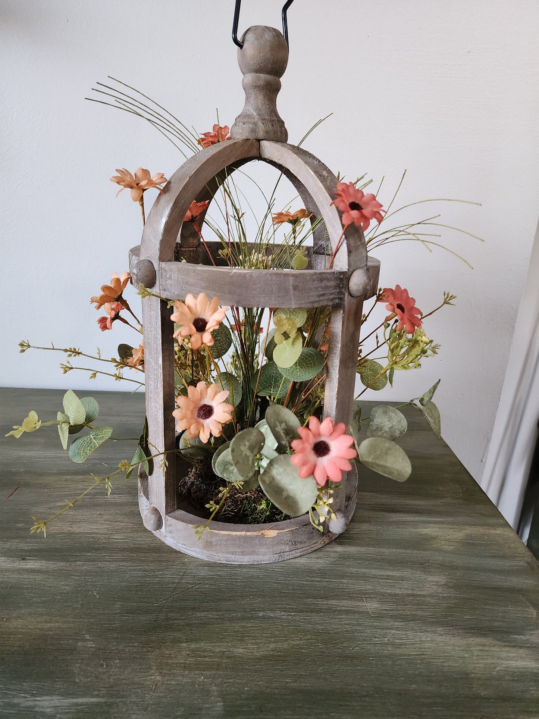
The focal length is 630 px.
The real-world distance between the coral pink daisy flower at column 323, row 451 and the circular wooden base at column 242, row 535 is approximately 9.9cm.
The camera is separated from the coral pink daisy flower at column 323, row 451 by 40.4cm.
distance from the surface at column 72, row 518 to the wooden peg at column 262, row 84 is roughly 35.6cm
